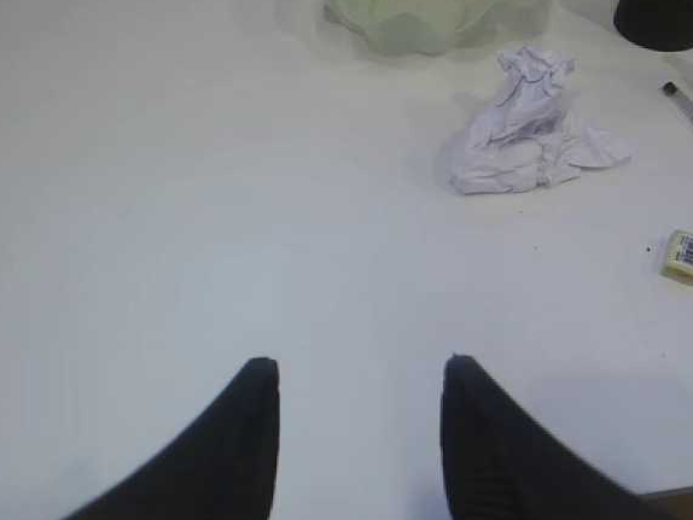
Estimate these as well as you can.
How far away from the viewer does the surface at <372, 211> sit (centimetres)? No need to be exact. Estimated at 43 centimetres.
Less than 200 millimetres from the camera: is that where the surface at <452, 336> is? No.
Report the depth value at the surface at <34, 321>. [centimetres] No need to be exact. It's roughly 39 centimetres from the lens.
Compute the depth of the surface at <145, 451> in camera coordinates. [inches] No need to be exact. 13 inches.
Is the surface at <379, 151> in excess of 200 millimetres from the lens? Yes.
